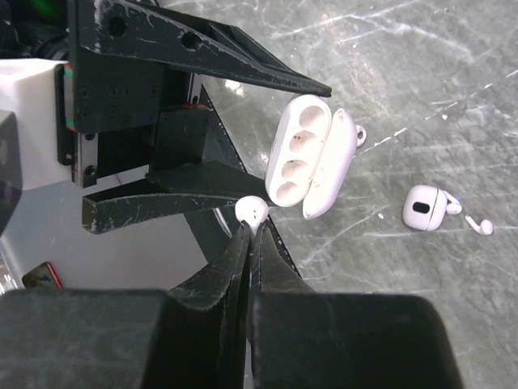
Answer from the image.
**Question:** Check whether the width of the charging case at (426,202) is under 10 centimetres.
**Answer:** Yes

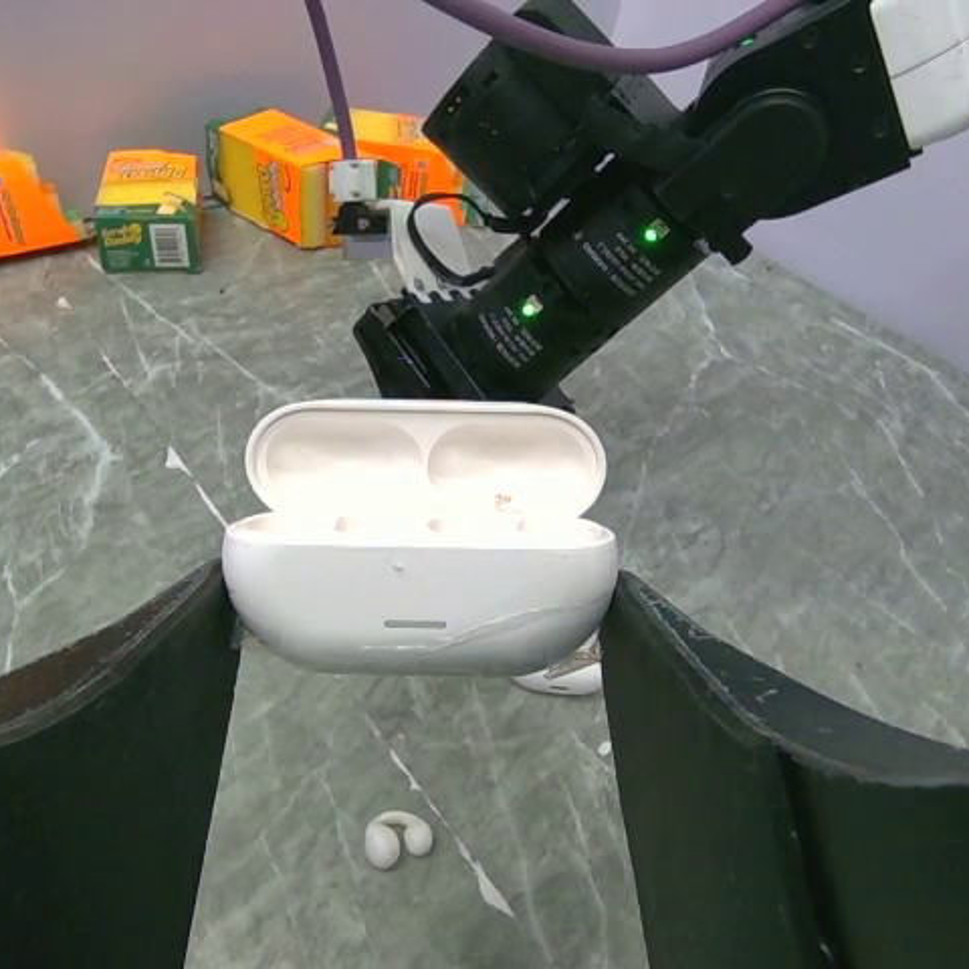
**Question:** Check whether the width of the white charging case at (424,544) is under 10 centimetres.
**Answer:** Yes

